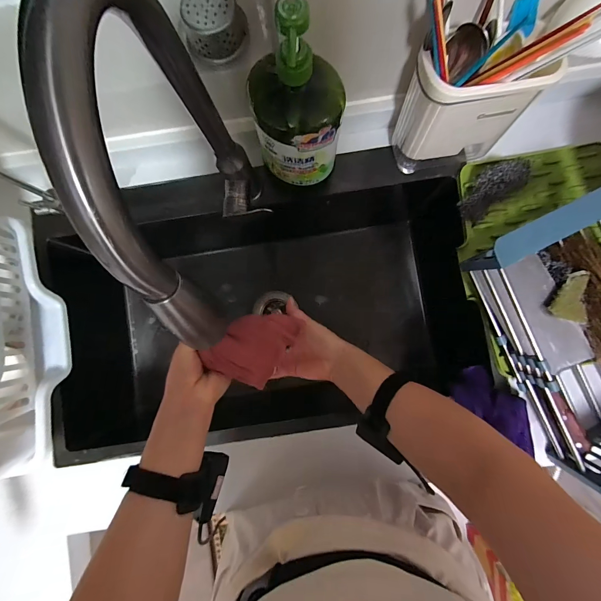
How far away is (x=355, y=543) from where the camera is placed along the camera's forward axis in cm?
33.4

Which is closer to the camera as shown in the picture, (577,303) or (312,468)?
(577,303)

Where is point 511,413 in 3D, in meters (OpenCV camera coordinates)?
(0.307, 0.165, 0.452)

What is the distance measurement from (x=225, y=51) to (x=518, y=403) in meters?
0.625

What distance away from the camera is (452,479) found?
0.297m

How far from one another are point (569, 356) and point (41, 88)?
0.623 m

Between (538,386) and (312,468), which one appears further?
(312,468)

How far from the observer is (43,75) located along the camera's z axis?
0.435 ft

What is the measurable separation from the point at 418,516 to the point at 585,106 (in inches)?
34.39

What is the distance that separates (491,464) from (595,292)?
0.331 metres

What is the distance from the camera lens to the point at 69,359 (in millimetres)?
530

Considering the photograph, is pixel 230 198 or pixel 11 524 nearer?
pixel 230 198

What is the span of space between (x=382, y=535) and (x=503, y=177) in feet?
1.757

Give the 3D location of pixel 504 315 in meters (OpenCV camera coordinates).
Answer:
(0.289, 0.021, 0.439)

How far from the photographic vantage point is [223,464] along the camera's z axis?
38.5 centimetres

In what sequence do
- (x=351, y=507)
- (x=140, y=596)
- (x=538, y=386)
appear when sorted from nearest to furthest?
(x=140, y=596), (x=351, y=507), (x=538, y=386)

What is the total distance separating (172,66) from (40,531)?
2.357 ft

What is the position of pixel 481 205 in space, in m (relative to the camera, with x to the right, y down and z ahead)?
(0.298, -0.156, 0.511)

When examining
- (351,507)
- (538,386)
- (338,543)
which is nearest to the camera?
(338,543)

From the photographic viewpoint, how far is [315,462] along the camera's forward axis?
0.661 m

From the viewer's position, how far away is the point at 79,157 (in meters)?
0.145

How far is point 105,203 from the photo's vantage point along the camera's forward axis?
15.9 centimetres

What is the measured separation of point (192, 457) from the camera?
1.098 feet
